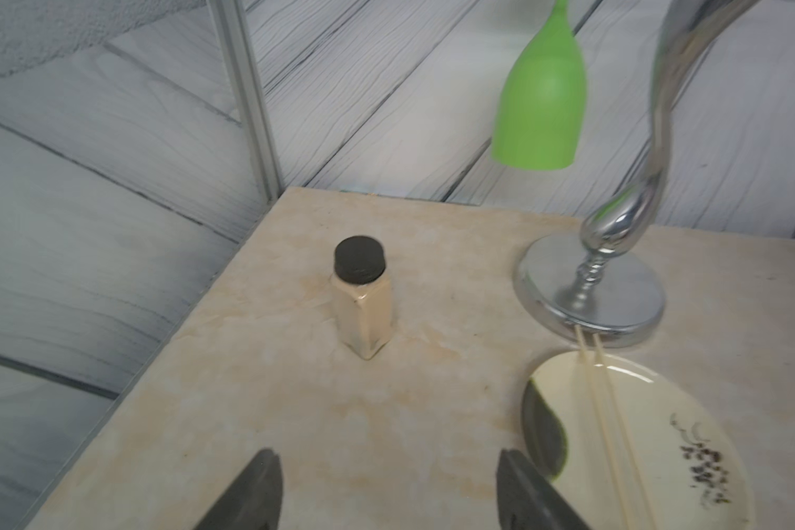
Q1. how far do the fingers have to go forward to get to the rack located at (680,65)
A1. 20.5 centimetres

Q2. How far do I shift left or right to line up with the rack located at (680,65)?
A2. 20.3 centimetres right

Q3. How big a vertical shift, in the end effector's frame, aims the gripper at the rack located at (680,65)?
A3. 9.2 centimetres up

